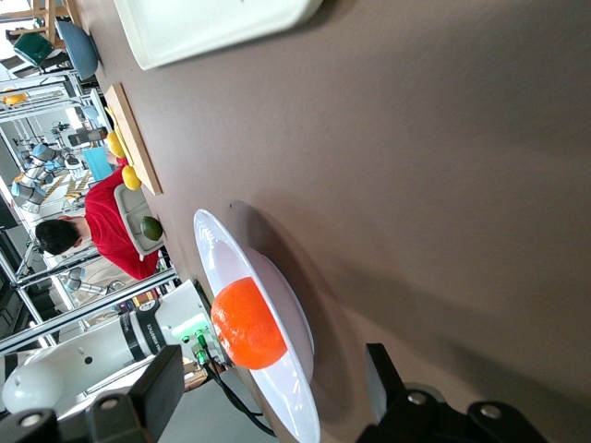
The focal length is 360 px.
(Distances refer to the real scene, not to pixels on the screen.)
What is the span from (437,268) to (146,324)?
777mm

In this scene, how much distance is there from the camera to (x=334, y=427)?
327 mm

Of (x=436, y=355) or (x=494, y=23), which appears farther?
(x=436, y=355)

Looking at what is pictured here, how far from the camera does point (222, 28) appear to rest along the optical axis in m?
0.207

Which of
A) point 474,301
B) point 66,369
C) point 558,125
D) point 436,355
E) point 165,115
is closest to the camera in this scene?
point 558,125

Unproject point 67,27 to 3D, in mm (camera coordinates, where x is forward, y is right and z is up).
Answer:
(843, -547, 467)

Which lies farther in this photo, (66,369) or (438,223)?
(66,369)

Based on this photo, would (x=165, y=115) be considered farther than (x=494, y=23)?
Yes

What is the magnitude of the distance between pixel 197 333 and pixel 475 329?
75.8cm

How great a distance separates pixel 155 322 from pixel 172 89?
0.573 meters

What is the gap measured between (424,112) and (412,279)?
6.9cm

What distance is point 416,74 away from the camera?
0.109m

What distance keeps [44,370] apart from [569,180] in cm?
84.3

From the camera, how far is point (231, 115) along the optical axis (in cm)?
25.5

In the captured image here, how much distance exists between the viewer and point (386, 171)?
138 mm

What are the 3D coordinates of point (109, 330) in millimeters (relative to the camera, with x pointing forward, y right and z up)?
(757, -402, -230)

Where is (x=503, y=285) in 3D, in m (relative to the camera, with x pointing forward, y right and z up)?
(0.111, 0.064, -0.020)

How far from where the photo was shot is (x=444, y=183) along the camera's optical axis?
11.6cm

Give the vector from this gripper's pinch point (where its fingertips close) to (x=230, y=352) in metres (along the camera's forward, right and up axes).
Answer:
(0.125, -0.044, -0.045)

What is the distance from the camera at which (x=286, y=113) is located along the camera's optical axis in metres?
0.187

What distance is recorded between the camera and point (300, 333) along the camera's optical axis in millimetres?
240

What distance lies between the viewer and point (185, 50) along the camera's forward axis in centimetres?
26.6

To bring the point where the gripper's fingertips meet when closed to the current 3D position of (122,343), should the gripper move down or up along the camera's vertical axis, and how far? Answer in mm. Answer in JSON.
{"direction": "down", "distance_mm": 196}

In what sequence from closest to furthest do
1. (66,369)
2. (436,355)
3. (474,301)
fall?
(474,301) < (436,355) < (66,369)

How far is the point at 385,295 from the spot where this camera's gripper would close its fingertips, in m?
0.059

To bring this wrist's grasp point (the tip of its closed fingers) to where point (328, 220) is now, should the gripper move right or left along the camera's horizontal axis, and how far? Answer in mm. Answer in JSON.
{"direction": "right", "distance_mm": 27}
